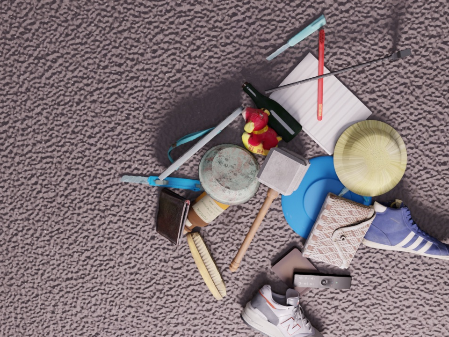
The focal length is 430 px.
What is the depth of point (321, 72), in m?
1.010
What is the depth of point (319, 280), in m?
1.092
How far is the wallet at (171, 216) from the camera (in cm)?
106.5
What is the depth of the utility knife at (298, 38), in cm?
101.5
